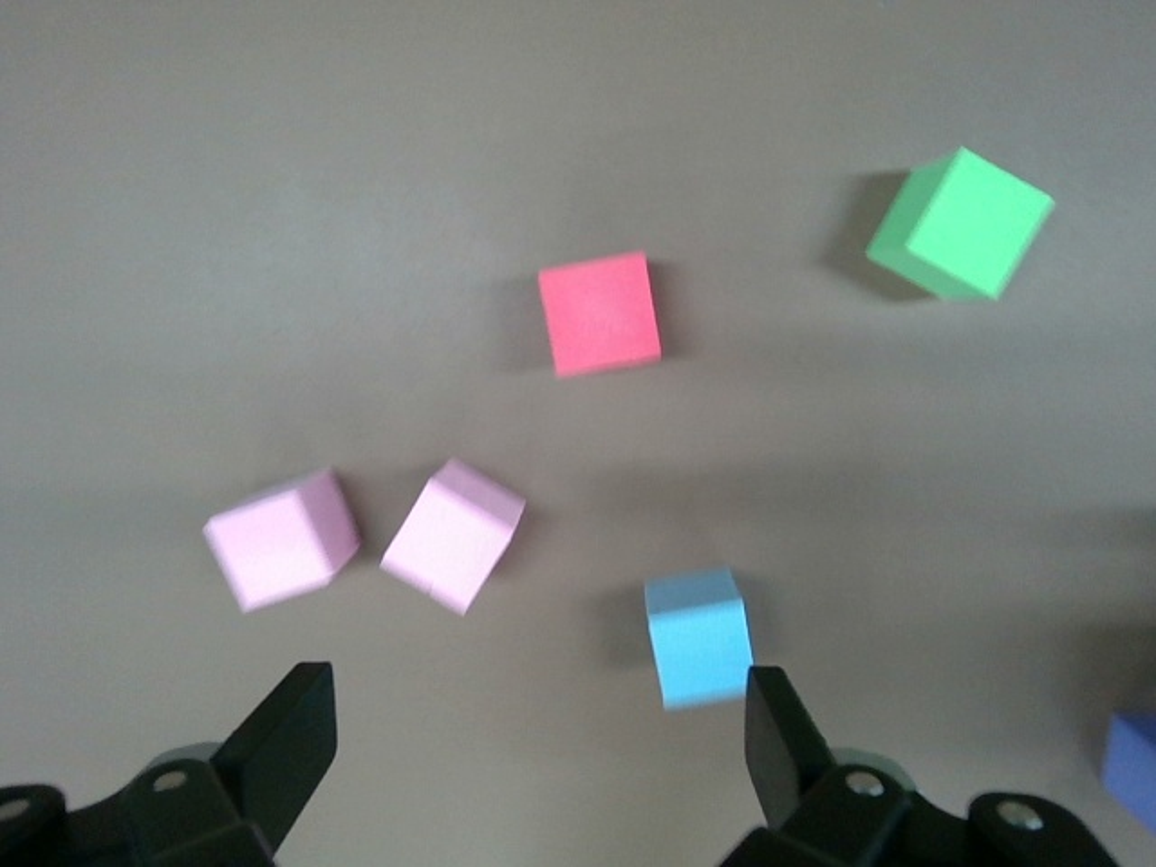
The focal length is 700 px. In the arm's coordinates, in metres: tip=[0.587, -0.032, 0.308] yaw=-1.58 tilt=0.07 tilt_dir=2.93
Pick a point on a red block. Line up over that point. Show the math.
Red block: pixel (598, 311)
Going straight down, the gripper lands at: (575, 459)
Offset right in the picture ≈ 0.017 m
Offset up in the picture ≈ 0.097 m
Picture right, in the arm's axes = (cos(yaw), sin(yaw)) = (cos(-1.58), sin(-1.58)) = (-0.009, -1.000)
Picture up, in the arm's axes = (-sin(yaw), cos(yaw)) = (1.000, -0.009)
Move = offset right × picture right + offset up × picture up = 0.017 × (-0.009, -1.000) + 0.097 × (1.000, -0.009) = (0.097, -0.018) m
Target = tip + move = (0.587, -0.032) + (0.097, -0.018) = (0.684, -0.050) m
Distance to move = √(0.097² + (-0.018)²) = 0.099 m
Already lined up (within 0.02 m)? 0.099 ≥ 0.02, so no
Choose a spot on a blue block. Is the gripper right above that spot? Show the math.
Blue block: pixel (698, 636)
Going straight down, the gripper lands at: (575, 459)
Offset right in the picture ≈ 0.077 m
Offset up in the picture ≈ -0.103 m
Picture right, in the arm's axes = (cos(yaw), sin(yaw)) = (cos(-1.58), sin(-1.58)) = (-0.009, -1.000)
Picture up, in the arm's axes = (-sin(yaw), cos(yaw)) = (1.000, -0.009)
Move = offset right × picture right + offset up × picture up = 0.077 × (-0.009, -1.000) + (-0.103) × (1.000, -0.009) = (-0.104, -0.076) m
Target = tip + move = (0.587, -0.032) + (-0.104, -0.076) = (0.483, -0.108) m
Distance to move = √((-0.104)² + (-0.076)²) = 0.129 m
Lined up (within 0.02 m)? 0.129 ≥ 0.02, so no
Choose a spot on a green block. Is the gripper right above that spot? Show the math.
Green block: pixel (956, 223)
Going straight down, the gripper lands at: (575, 459)
Offset right in the picture ≈ 0.216 m
Offset up in the picture ≈ 0.143 m
Picture right, in the arm's axes = (cos(yaw), sin(yaw)) = (cos(-1.58), sin(-1.58)) = (-0.009, -1.000)
Picture up, in the arm's axes = (-sin(yaw), cos(yaw)) = (1.000, -0.009)
Move = offset right × picture right + offset up × picture up = 0.216 × (-0.009, -1.000) + 0.143 × (1.000, -0.009) = (0.141, -0.217) m
Target = tip + move = (0.587, -0.032) + (0.141, -0.217) = (0.728, -0.249) m
Distance to move = √(0.141² + (-0.217)²) = 0.259 m
Lined up (within 0.02 m)? 0.259 ≥ 0.02, so no
